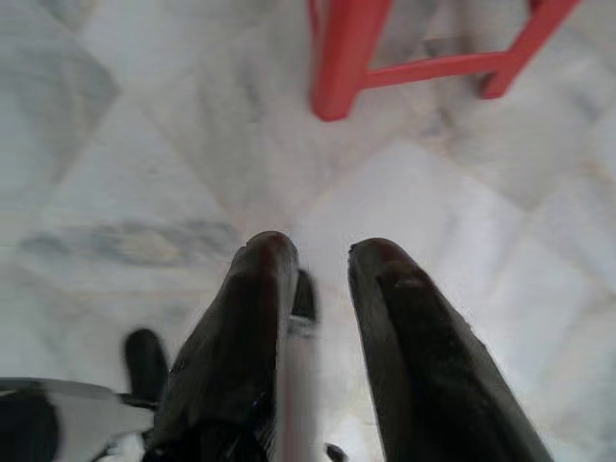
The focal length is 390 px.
* **pixel column 406, row 120 z-depth:** 0.647 m
* **distance between pixel column 288, row 200 and pixel column 435, row 262:** 0.263 m
* **pixel column 406, row 120 to pixel column 116, row 214 straight line:** 0.510 m
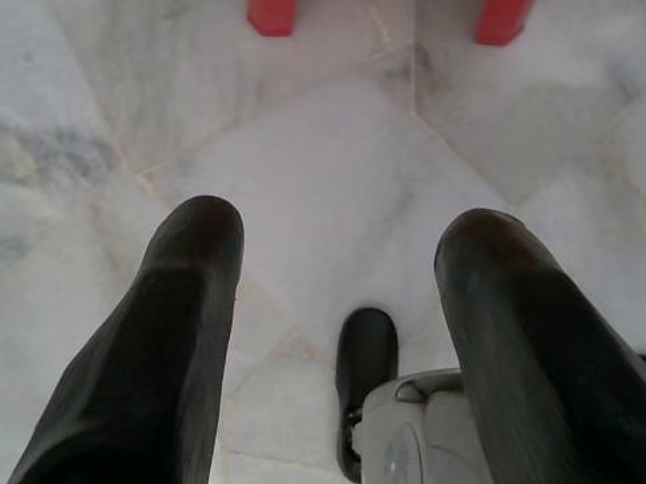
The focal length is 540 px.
* **pixel column 521, row 125 z-depth:** 0.659 m
* **distance between pixel column 321, row 148 and pixel column 327, row 416:** 0.316 m
* **pixel column 641, row 7 to pixel column 265, row 112 straight line:** 0.483 m
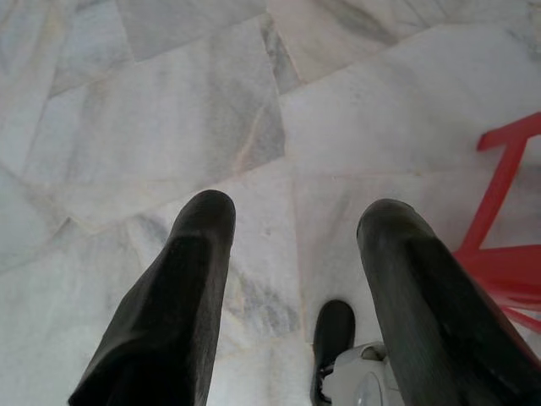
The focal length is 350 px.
* **pixel column 248, row 41 z-depth:** 0.731 m
* **distance between pixel column 301, row 95 and pixel column 31, row 60:** 0.636 m
* **pixel column 37, row 158 to pixel column 332, row 173 straight line:** 0.621 m
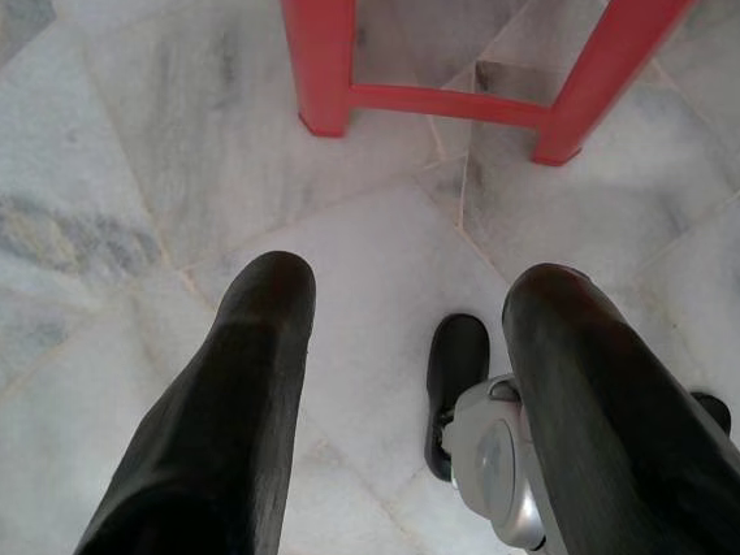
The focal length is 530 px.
* **pixel column 154, row 47 z-depth:** 0.648 m
* **distance between pixel column 323, row 228 and pixel column 77, row 324:** 0.324 m
* **pixel column 688, row 251 to pixel column 239, row 66 straight line:** 0.589 m
